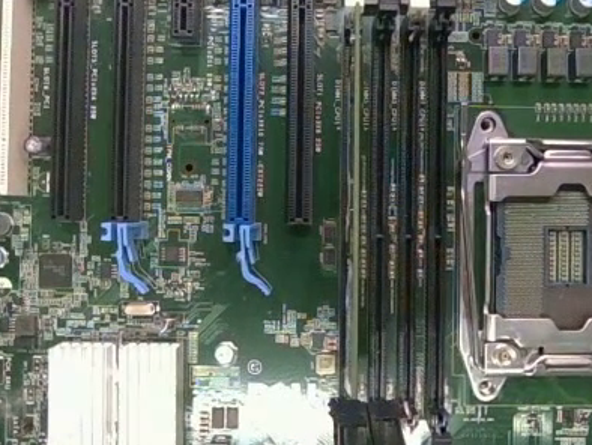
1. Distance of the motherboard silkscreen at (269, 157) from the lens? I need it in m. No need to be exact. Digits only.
0.22
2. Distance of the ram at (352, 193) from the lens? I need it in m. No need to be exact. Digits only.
0.21
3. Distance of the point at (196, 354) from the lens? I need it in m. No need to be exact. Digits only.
0.22
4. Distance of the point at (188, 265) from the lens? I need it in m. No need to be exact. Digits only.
0.22
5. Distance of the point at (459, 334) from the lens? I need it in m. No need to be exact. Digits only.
0.21
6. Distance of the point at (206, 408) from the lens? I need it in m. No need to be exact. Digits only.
0.22
